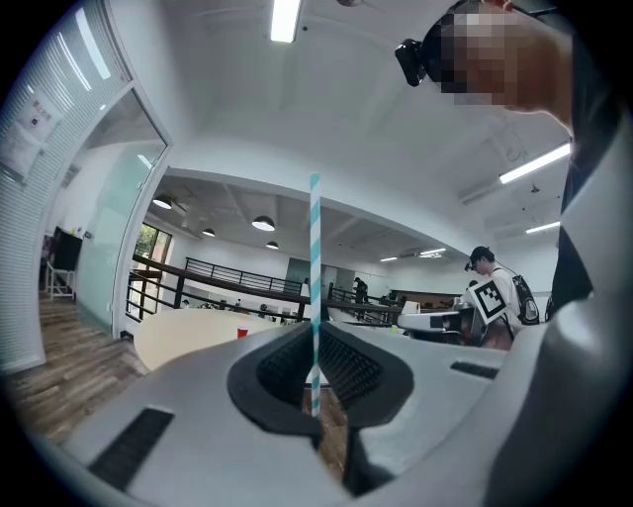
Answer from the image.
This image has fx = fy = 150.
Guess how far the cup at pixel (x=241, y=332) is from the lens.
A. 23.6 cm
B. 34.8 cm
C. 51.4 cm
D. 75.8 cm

D

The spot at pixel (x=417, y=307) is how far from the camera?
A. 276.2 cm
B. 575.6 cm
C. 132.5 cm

C

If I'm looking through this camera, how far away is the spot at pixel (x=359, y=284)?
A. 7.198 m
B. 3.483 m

A

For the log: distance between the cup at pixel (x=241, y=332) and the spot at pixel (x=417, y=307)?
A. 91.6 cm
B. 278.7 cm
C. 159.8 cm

C

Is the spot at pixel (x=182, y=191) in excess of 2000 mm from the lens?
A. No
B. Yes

B

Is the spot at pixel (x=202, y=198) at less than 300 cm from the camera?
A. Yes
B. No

B

